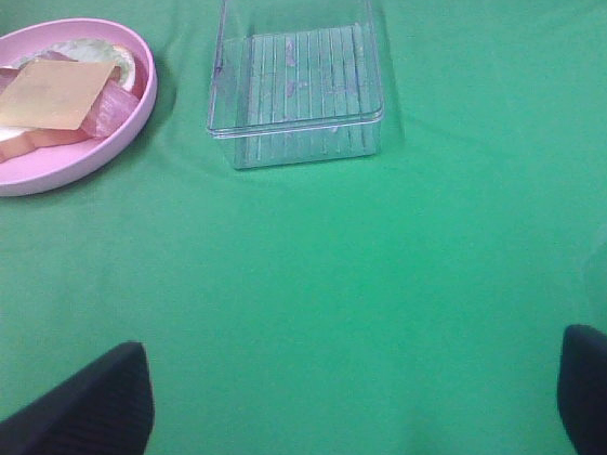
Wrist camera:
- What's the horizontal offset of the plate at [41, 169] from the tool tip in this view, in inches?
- 9.5in left
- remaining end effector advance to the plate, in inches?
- 13.3in
